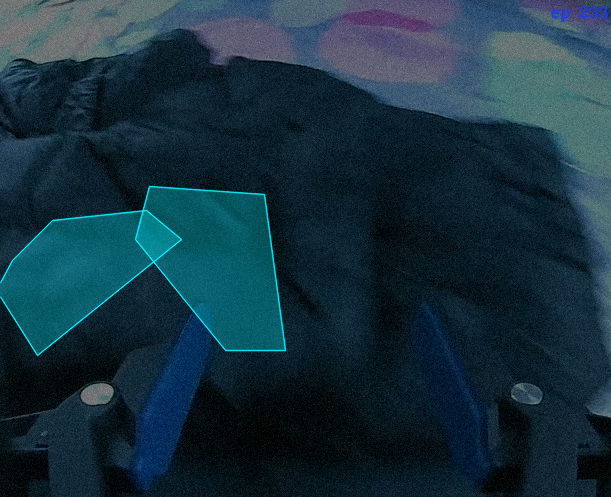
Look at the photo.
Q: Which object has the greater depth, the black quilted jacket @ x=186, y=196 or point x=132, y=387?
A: The farther one is the black quilted jacket @ x=186, y=196.
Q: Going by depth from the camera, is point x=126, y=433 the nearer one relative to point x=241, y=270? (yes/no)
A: yes
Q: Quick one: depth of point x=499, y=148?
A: 0.197 m or so.
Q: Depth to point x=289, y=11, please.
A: About 0.389 m.
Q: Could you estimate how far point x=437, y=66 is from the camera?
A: I'd say 0.302 m.
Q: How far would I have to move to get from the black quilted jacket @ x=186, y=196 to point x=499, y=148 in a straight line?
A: 0.153 m
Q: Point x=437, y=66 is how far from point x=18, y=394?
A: Approximately 0.332 m.
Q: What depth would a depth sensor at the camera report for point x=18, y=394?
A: The camera is 0.141 m from point x=18, y=394.
